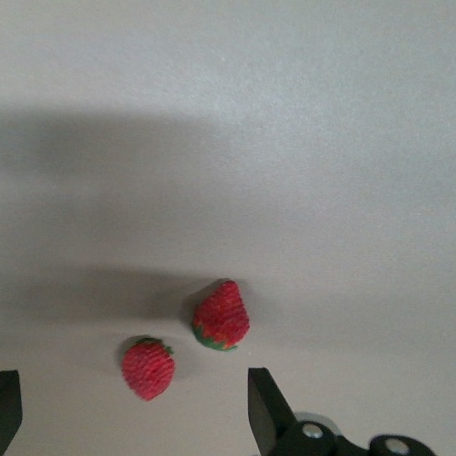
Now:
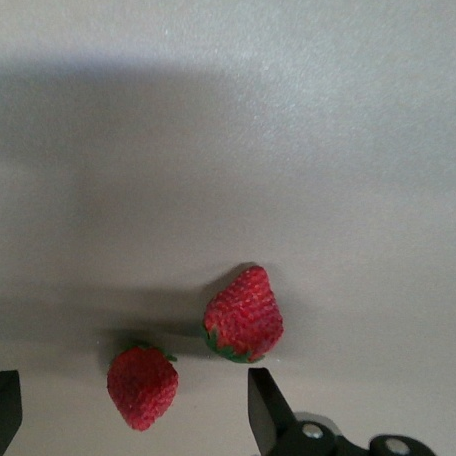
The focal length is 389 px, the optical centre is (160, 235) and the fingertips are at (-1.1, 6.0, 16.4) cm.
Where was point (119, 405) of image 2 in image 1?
[130, 383]
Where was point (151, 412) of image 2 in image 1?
[155, 386]
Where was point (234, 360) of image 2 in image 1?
[214, 347]
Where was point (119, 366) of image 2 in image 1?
[131, 355]
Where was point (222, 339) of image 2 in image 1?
[205, 332]
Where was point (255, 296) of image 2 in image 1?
[229, 301]
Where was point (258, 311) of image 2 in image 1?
[231, 311]
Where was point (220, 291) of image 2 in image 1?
[204, 298]
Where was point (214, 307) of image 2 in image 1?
[200, 309]
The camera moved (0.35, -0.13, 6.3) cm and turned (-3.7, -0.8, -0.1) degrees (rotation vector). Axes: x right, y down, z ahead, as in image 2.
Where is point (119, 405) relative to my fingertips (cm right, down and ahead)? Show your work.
Match in image 1: (130, 383)
Lens distortion: small
Without the rotation = (130, 383) rotated by (3.7, 0.8, 0.1) degrees = (136, 355)
Parallax in y = 355 - 405 = -50 px
Pixels from centre = 355 - 235 = 120 px
Depth = (focal length * move down - pixels from centre * move ahead) / parallax = (389 * (-0.13) - 120 * 6.3) / (-50) = (-50.57 - 756) / (-50) = -806.57 / (-50) = 16.1 cm
Right of the camera = (x - centre x) * depth / focal length = (119 - 160) * 16.1 / 389 = -1.7 cm
Down from the camera = (y - centre y) * depth / focal length = (405 - 235) * 16.1 / 389 = 7.0 cm
Offset = (right, down, depth) - fingertips = (-1.7, 7.0, 16.1) - (-1.1, 6.0, 16.4) = (-0.6, 1.0, -0.3) cm
Between the fingers? maybe
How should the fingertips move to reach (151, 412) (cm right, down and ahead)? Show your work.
Match in image 1: (155, 386)
Lens distortion: small
Without the rotation = (155, 386) rotated by (3.7, 0.8, 0.1) degrees = (160, 358)
Parallax in y = 358 - 412 = -54 px
Pixels from centre = 358 - 235 = 123 px
Depth = (focal length * move down - pixels from centre * move ahead) / parallax = (389 * (-0.13) - 123 * 6.3) / (-54) = (-50.57 - 774.9) / (-54) = -825.47 / (-54) = 15.3 cm
Right of the camera = (x - centre x) * depth / focal length = (151 - 160) * 15.3 / 389 = -0.4 cm
Down from the camera = (y - centre y) * depth / focal length = (412 - 235) * 15.3 / 389 = 7.0 cm
Offset = (right, down, depth) - fingertips = (-0.4, 7.0, 15.3) - (-1.1, 6.0, 16.4) = (0.7, 1.0, -1.1) cm
Between the fingers? yes
